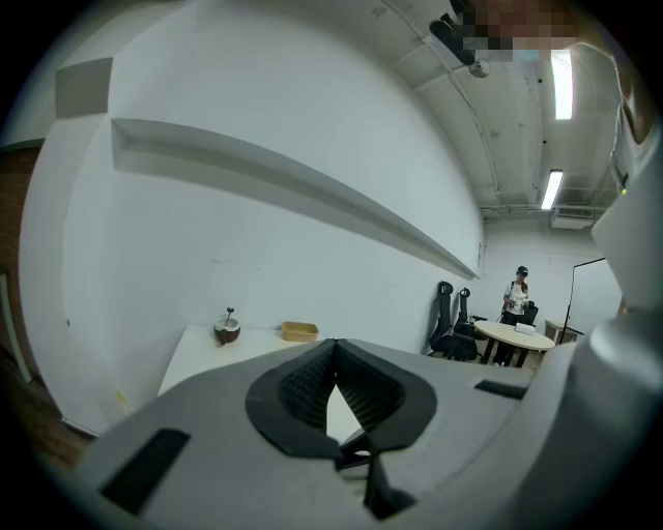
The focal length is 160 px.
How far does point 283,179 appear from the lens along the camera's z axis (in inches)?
25.66

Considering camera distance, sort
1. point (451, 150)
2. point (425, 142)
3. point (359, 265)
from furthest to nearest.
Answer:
point (451, 150), point (425, 142), point (359, 265)

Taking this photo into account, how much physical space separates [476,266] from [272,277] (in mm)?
3655

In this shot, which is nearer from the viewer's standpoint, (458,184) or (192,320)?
(192,320)

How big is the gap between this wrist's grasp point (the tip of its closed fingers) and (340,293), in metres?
0.79

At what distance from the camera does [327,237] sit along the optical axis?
2.647 feet

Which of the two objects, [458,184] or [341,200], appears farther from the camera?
[458,184]

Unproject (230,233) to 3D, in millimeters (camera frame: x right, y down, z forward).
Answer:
(-417, -124, 567)

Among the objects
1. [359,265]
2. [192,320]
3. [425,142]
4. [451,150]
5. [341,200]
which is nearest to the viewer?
[192,320]

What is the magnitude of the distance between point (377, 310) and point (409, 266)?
487mm

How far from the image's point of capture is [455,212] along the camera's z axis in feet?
5.02

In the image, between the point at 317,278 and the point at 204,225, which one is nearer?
the point at 204,225

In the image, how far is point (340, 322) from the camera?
90.9 cm

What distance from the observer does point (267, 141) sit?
458mm

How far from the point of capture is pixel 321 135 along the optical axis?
0.57 m

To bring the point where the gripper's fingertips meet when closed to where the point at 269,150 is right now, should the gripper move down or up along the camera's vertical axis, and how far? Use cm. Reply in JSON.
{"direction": "up", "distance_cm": 46.3}

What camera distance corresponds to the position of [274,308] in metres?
0.69

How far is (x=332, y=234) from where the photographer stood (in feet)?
2.68

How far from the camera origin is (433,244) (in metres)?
1.33

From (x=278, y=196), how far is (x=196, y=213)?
1.150 feet

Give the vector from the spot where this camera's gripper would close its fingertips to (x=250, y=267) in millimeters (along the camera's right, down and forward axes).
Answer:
(-361, -37, 515)

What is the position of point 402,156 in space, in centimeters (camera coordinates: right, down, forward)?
(47.4, -73.1, 89.6)

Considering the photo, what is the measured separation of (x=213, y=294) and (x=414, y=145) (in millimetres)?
1624

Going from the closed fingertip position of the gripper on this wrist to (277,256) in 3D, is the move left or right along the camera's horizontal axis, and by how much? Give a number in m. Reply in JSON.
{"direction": "left", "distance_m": 0.258}

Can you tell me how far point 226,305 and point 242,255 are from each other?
23.0cm

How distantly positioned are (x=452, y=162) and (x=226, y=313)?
2.66 m

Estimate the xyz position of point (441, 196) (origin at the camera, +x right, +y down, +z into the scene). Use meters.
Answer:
(1.061, -0.662, 1.281)
